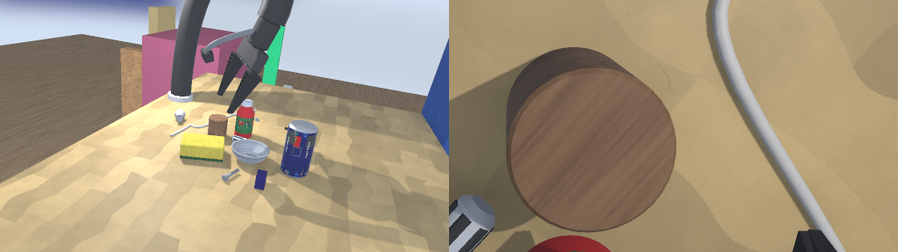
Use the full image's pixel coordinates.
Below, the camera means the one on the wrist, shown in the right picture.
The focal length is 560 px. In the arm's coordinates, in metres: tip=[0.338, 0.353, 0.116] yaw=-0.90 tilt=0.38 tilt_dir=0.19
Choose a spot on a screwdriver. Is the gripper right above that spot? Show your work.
Screwdriver: pixel (456, 236)
Spot straight below the gripper: (584, 188)
Offset right in the picture ≈ -0.044 m
Offset up in the picture ≈ -0.031 m
Picture right, in the arm's axes = (cos(yaw), sin(yaw)) = (cos(-0.90), sin(-0.90)) = (0.622, -0.783)
Picture up, in the arm's axes = (-sin(yaw), cos(yaw)) = (0.783, 0.622)
Move = offset right × picture right + offset up × picture up = -0.044 × (0.622, -0.783) + (-0.031) × (0.783, 0.622) = (-0.052, 0.015) m
Target = tip + move = (0.338, 0.353) + (-0.052, 0.015) = (0.286, 0.368) m
Length of the move = √((-0.052)² + 0.015²) = 0.054 m
Lined up (within 0.02 m)? 0.054 ≥ 0.02, so no
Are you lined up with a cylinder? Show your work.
Cylinder: pixel (587, 141)
Spot straight below the gripper: (584, 188)
Offset right in the picture ≈ 0.000 m
Offset up in the picture ≈ 0.015 m
Picture right, in the arm's axes = (cos(yaw), sin(yaw)) = (cos(-0.90), sin(-0.90)) = (0.622, -0.783)
Picture up, in the arm's axes = (-sin(yaw), cos(yaw)) = (0.783, 0.622)
Move = offset right × picture right + offset up × picture up = 0.000 × (0.622, -0.783) + 0.015 × (0.783, 0.622) = (0.012, 0.009) m
Target = tip + move = (0.338, 0.353) + (0.012, 0.009) = (0.350, 0.362) m
Length of the move = √(0.012² + 0.009²) = 0.015 m
Lined up (within 0.02 m)? 0.015 < 0.02, so yes
